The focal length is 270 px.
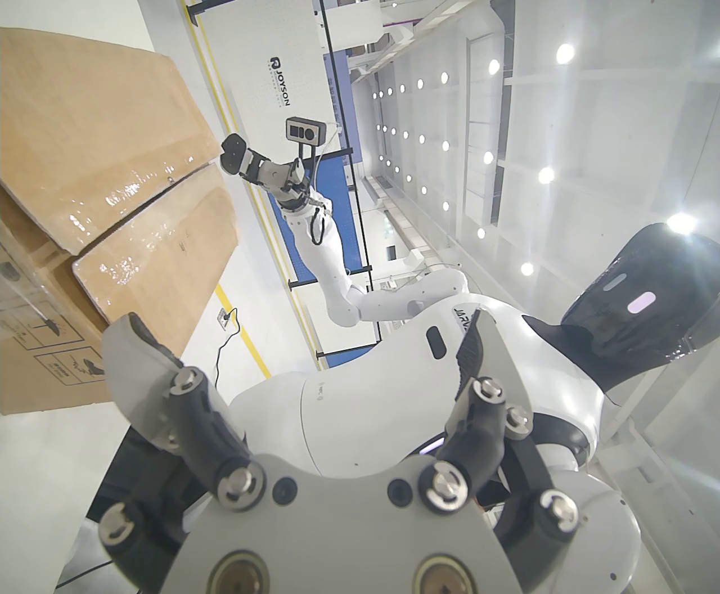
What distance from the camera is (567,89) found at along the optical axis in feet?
11.208

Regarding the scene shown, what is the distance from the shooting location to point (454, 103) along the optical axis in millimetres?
5235

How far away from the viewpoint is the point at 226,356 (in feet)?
5.708

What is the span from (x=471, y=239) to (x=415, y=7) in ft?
14.311

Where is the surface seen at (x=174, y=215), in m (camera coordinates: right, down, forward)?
(-0.170, -0.086, 0.263)

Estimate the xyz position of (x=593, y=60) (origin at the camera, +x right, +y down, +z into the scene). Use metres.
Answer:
(3.163, -3.069, 2.993)

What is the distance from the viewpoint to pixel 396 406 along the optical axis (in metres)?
0.412

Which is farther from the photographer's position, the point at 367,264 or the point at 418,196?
the point at 418,196

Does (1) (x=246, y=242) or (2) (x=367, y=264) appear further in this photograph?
(2) (x=367, y=264)

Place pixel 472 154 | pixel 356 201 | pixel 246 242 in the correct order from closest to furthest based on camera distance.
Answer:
1. pixel 246 242
2. pixel 356 201
3. pixel 472 154

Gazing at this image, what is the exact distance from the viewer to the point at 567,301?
424.1 centimetres

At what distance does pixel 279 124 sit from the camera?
2.605 metres

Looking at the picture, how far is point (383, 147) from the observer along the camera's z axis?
708.5 cm

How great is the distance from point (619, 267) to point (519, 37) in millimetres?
5734

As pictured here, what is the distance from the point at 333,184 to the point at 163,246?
3.023 metres

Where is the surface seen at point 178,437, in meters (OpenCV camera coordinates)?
(-0.043, 0.035, 0.068)

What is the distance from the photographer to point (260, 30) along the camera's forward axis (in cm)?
215.0

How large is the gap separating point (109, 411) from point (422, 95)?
25.435ft

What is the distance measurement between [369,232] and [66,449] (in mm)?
6724

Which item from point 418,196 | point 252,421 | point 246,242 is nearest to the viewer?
point 252,421

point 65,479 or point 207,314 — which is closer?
point 65,479

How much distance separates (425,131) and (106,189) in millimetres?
7552

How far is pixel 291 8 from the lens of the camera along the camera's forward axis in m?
2.065
